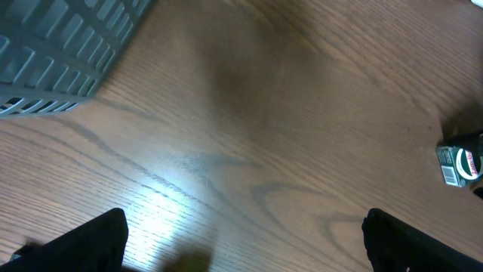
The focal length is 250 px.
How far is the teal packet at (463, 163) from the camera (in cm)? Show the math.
Physical size ~ 7.5 cm
Endpoints: (458, 135), (467, 185)
Apparent size = sqrt((467 - 458)**2 + (185 - 135)**2) = 51 px
Distance from the camera = focal length * physical size / apparent size = 250 * 7.5 / 51 = 36.8 cm
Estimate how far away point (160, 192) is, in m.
0.323
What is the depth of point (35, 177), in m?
0.301
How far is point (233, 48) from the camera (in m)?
0.335
